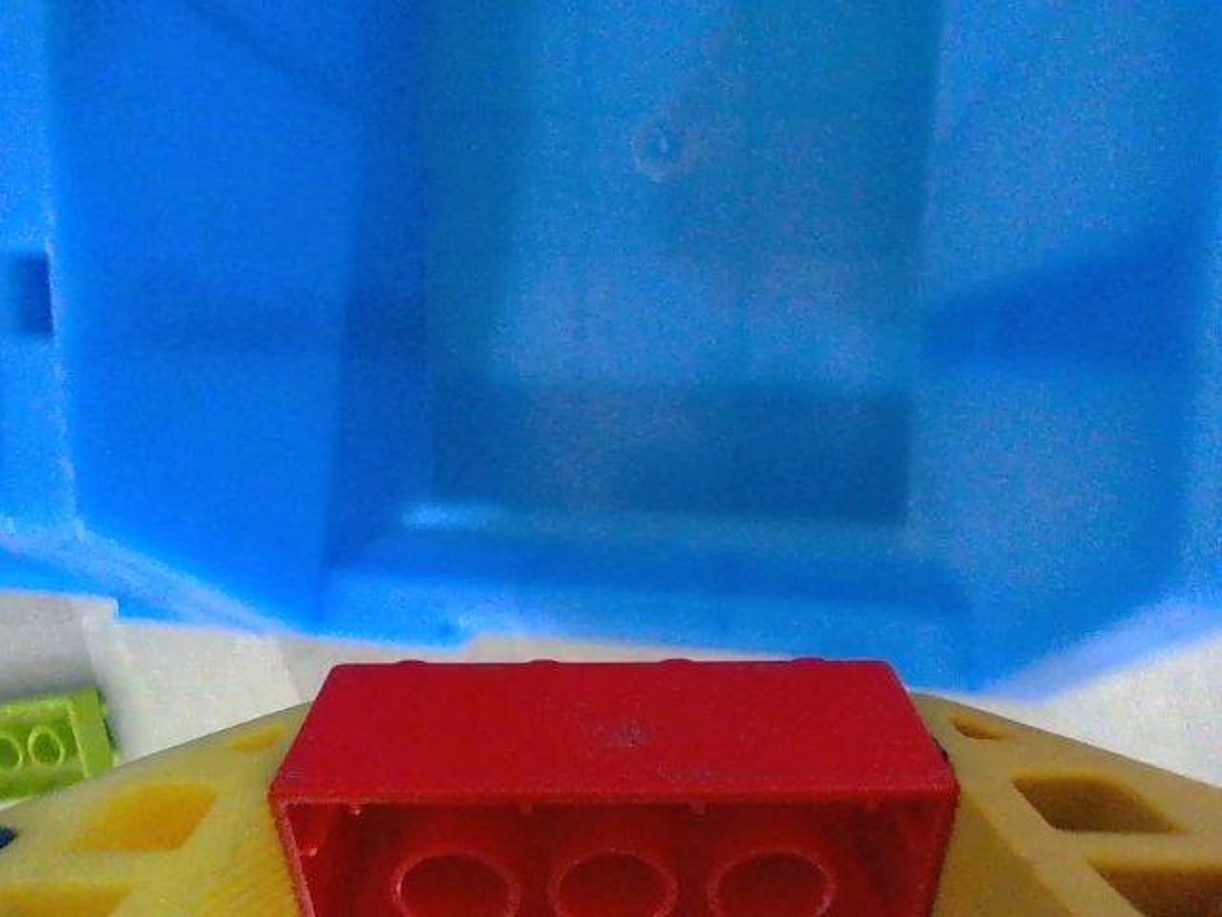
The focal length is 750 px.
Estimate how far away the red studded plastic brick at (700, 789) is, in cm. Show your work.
Physical size ≈ 6.2 cm
Edges: (272, 789), (955, 789)
Apparent size = 955 - 272 = 683 px
Depth = focal length · physical size / apparent size = 750 · 6.2 / 683 = 6.8 cm
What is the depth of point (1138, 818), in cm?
6.8
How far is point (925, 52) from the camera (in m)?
0.174
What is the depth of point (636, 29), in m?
0.184
